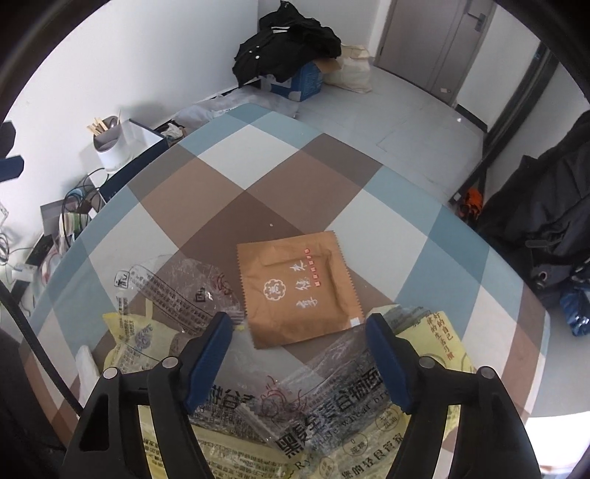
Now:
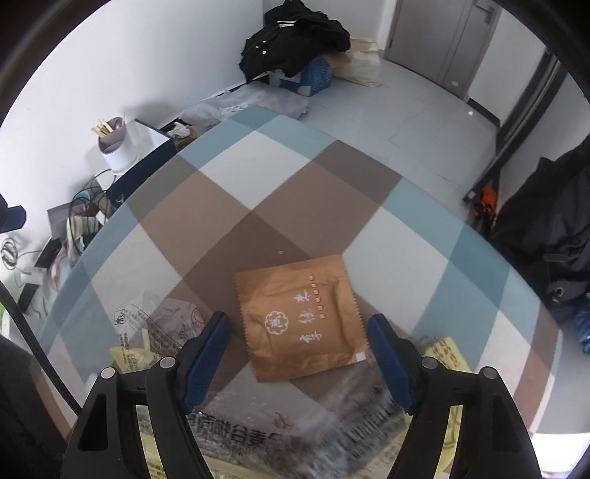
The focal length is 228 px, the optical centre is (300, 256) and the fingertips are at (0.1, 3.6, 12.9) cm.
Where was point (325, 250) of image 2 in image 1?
[314, 225]
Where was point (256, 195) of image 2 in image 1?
[250, 178]
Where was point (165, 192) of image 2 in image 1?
[165, 176]
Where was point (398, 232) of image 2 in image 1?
[378, 211]
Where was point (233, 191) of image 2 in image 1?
[228, 174]
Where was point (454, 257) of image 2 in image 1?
[433, 234]
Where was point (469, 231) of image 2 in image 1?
[448, 213]
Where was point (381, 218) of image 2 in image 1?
[363, 198]
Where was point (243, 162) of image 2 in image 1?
[238, 150]
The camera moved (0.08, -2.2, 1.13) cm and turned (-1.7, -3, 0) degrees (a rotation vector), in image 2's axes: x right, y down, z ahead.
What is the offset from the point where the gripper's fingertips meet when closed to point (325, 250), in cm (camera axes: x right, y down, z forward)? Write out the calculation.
Match in image 1: (314, 225)
Lens distortion: small
Without the rotation = (314, 225) rotated by (1.7, 3, 0) degrees = (326, 218)
Shift in y = 218 - 250 = -32 px
Pixels from centre = 218 - 256 = -38 px
Depth = (focal length * move down - pixels from centre * move ahead) / shift = (228 * (-2.2) - (-38) * 1.13) / (-32) = (-501.6 - (-42.94)) / (-32) = -458.66 / (-32) = 14.3 cm
Right of the camera = (x - centre x) * depth / focal length = (325 - 300) * 14.3 / 228 = 1.6 cm
Down from the camera = (y - centre y) * depth / focal length = (250 - 256) * 14.3 / 228 = -0.4 cm
Offset = (right, down, depth) - fingertips = (1.6, -0.4, 14.3) - (0.1, 3.6, 12.9) = (1.5, -4.0, 1.4) cm
Would the fingertips close on that exact spot? no
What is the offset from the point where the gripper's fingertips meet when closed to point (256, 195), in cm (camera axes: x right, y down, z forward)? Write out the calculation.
Match in image 1: (250, 178)
Lens distortion: too large to triangulate
Depth ≈ 14.9 cm
Right of the camera ≈ -3.0 cm
Down from the camera ≈ -4.1 cm
Offset = (right, down, depth) - fingertips = (-3.0, -4.1, 14.9) - (0.1, 3.6, 12.9) = (-3.1, -7.7, 2.0) cm
Would the fingertips close on that exact spot? no
